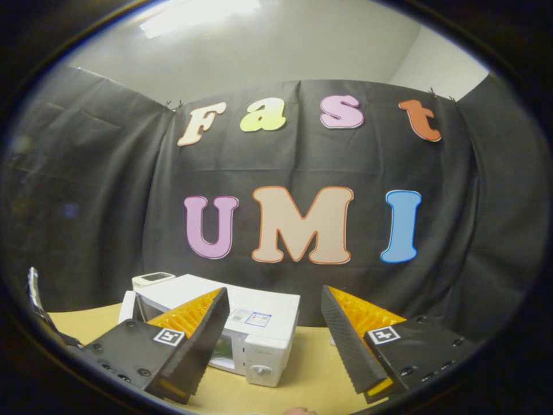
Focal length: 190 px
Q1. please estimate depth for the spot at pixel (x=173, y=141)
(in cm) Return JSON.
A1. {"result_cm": 89.3}

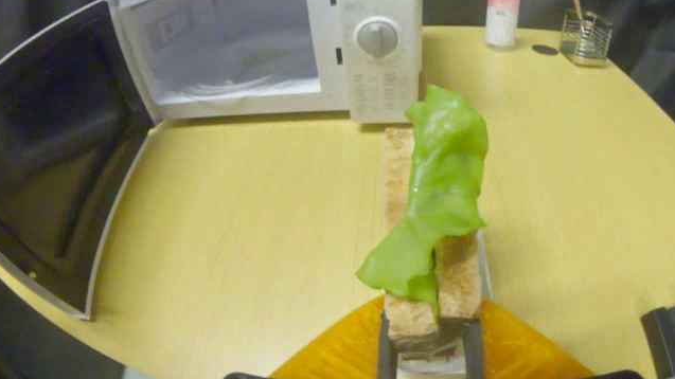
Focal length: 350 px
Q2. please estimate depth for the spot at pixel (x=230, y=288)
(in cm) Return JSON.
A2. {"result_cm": 29.3}

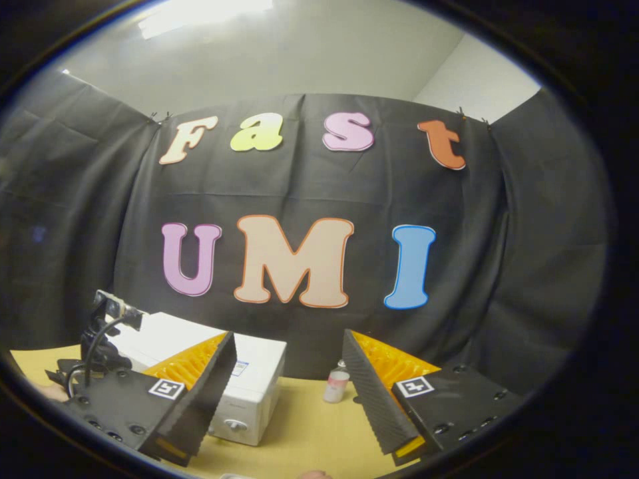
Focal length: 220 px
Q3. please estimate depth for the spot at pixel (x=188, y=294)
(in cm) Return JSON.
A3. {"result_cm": 65.2}

